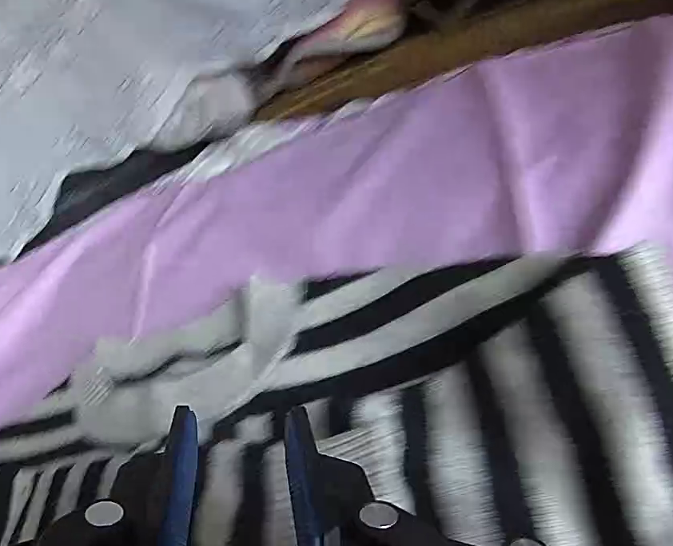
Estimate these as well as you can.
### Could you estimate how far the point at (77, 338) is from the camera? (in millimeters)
Approx. 326 mm.

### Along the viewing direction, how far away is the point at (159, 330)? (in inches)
Approx. 11.3 in.

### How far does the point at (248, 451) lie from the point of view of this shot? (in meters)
Approx. 0.182 m.

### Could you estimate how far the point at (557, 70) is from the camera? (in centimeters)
Approx. 25.2 cm.

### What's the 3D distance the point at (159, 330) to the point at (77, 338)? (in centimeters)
Approx. 9.3 cm.

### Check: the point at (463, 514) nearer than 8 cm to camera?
No.

